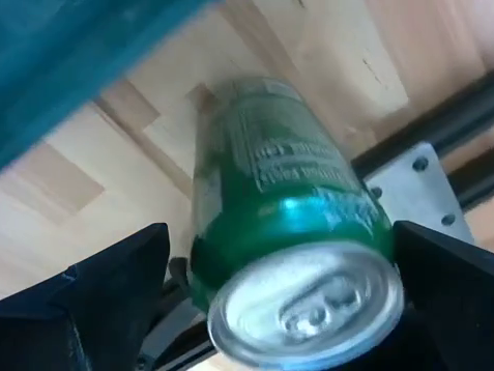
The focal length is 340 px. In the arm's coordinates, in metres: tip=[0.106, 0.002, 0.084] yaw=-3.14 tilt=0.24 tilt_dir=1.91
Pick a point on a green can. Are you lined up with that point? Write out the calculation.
Green can: pixel (284, 205)
Going straight down, the gripper lands at: (288, 239)
Gap right in the picture ≈ -0.004 m
Gap up in the picture ≈ 0.023 m
Picture right, in the arm's axes = (cos(yaw), sin(yaw)) = (cos(-3.14), sin(-3.14)) = (-1.000, -0.002)
Picture up, in the arm's axes = (-sin(yaw), cos(yaw)) = (0.002, -1.000)
Move = gap right × picture right + gap up × picture up = -0.004 × (-1.000, -0.002) + 0.023 × (0.002, -1.000) = (0.004, -0.023) m
New position = tip + move = (0.106, 0.002) + (0.004, -0.023) = (0.110, -0.021) m
Length of the move = √(0.004² + (-0.023)²) = 0.023 m
Lined up (within 0.02 m)? 0.023 ≥ 0.02, so no
